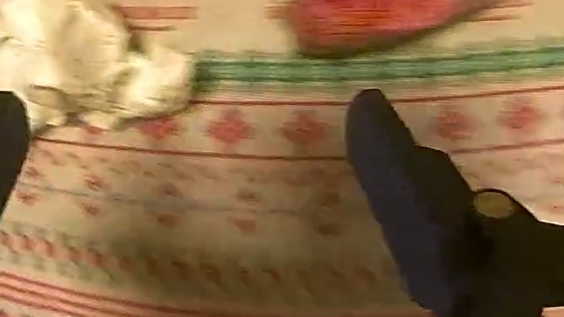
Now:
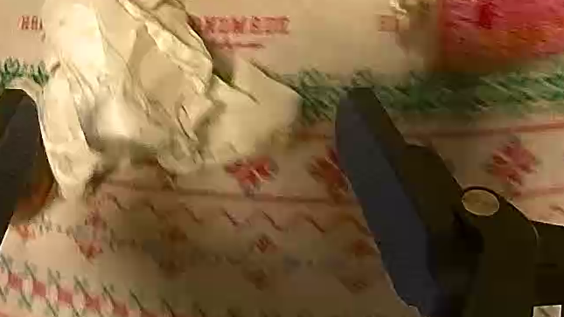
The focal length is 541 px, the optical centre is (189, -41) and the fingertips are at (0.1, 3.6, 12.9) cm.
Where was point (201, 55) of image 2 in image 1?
[119, 32]
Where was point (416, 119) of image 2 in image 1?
[297, 90]
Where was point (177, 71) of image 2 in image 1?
[97, 40]
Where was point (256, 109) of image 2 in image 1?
[160, 75]
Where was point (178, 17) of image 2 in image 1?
[103, 3]
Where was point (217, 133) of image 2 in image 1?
[126, 93]
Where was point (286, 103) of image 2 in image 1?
[186, 72]
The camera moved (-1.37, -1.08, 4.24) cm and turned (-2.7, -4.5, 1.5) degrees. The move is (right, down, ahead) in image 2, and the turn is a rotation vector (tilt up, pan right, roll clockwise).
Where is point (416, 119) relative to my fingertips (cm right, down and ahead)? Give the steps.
In image 1: (297, 90)
Lens distortion: too large to triangulate
Estimated depth ≈ 15.0 cm
Right of the camera ≈ 7.0 cm
Down from the camera ≈ 4.9 cm
Offset = (right, down, depth) − fingertips = (7.0, 4.9, 15.0) − (0.1, 3.6, 12.9) = (6.9, 1.3, 2.1) cm
Would closing now pinch that exact spot? no
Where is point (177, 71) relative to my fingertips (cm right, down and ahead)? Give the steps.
In image 1: (97, 40)
Lens distortion: small
With the camera's turn undone = (97, 40) rotated by (2.7, 4.5, -1.5) degrees = (142, 15)
Parallax in y = 15 − 71 = -56 px
Pixels from centre = 15 − (-41) = 56 px
Depth = (focal length × move down − pixels from centre × move ahead) / parallax = (541 × (-1.08) − 56 × 4.24) / (-56) = (-584.28 − 237.44) / (-56) = -821.72 / (-56) = 14.7 cm
Right of the camera = (x − centre x) × depth / focal length = (177 − 189) × 14.7 / 541 = -0.3 cm
Down from the camera = (y − centre y) × depth / focal length = (71 − (-41)) × 14.7 / 541 = 3.0 cm
Offset = (right, down, depth) − fingertips = (-0.3, 3.0, 14.7) − (0.1, 3.6, 12.9) = (-0.4, -0.6, 1.8) cm
Would closing now pinch that exact spot? no
